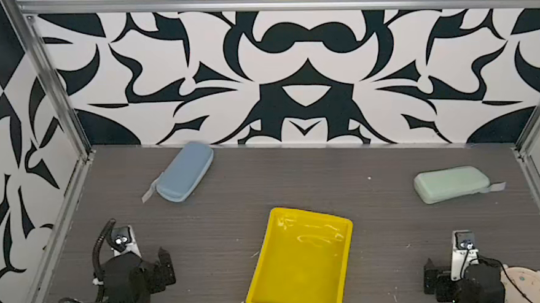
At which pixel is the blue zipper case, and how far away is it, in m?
(179, 178), 1.139 m
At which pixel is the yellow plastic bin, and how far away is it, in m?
(299, 281), 0.979 m
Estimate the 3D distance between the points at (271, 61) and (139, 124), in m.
0.396
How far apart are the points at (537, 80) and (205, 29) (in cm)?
79.8
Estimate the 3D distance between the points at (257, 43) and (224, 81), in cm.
12.9
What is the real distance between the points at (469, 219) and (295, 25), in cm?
60.8
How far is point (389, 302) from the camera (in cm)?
96.2
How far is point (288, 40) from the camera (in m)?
1.047
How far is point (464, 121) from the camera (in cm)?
122.5
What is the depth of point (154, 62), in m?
1.084
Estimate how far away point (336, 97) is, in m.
1.165
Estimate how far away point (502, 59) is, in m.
1.083
